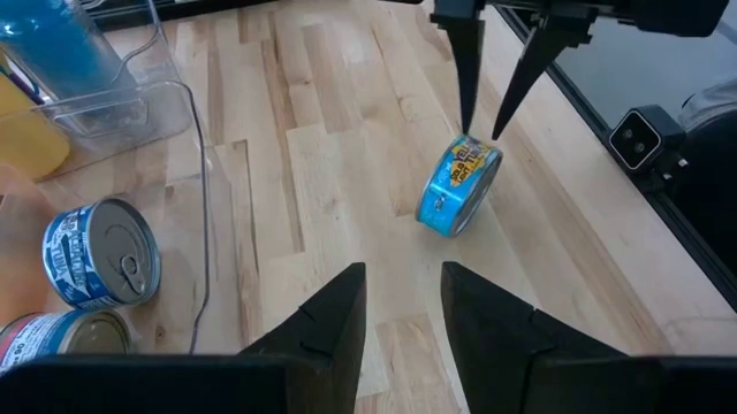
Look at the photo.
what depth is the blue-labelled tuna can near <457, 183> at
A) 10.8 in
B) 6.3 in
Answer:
A
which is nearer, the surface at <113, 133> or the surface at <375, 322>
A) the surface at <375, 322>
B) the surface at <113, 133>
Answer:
A
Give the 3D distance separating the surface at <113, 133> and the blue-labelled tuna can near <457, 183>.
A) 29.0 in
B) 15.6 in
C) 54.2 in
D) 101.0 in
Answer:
B
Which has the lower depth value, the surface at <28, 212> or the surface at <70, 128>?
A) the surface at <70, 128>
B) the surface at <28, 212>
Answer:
B
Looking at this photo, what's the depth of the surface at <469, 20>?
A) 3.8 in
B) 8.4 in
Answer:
B
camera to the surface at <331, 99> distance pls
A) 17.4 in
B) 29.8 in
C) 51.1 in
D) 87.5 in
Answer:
A
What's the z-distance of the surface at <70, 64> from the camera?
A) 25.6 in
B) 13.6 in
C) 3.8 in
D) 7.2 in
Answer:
B
